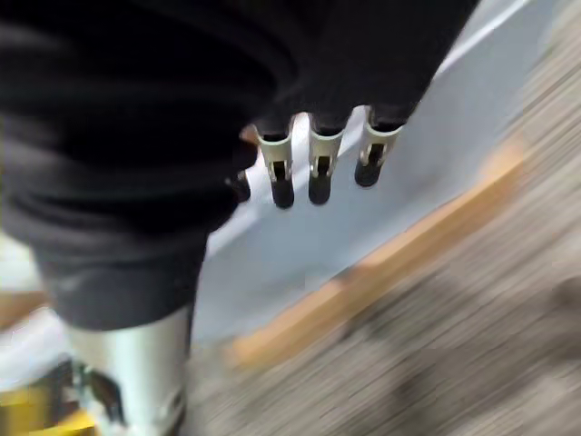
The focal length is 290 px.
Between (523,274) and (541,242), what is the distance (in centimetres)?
7.2

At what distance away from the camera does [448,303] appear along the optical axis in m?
0.530

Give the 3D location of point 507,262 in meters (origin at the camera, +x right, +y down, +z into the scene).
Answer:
(0.426, 0.053, 0.525)

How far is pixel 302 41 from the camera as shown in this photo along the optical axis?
0.064 m

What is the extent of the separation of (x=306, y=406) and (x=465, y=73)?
560 mm

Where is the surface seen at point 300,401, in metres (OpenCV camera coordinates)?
(0.048, 0.320, 0.546)

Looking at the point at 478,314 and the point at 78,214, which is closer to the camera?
the point at 78,214

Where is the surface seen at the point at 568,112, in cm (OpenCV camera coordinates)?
(60.4, -24.9, 57.7)

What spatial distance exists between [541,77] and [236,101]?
0.871m

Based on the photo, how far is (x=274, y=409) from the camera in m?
0.555

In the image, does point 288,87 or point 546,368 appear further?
point 546,368

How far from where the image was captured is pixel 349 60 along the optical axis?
7.5cm

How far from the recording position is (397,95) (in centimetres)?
8.6

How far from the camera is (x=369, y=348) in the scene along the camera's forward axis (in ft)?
1.784

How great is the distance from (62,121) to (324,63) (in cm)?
6.1

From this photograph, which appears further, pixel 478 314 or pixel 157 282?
pixel 478 314

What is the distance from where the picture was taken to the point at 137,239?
70 mm

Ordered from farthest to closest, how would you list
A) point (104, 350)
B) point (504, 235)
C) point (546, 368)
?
1. point (504, 235)
2. point (546, 368)
3. point (104, 350)

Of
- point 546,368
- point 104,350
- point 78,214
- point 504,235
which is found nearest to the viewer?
point 78,214

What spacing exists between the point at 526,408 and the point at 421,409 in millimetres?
155

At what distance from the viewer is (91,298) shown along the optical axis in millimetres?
79

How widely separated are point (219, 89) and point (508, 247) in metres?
0.651

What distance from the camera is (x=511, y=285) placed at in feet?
1.673
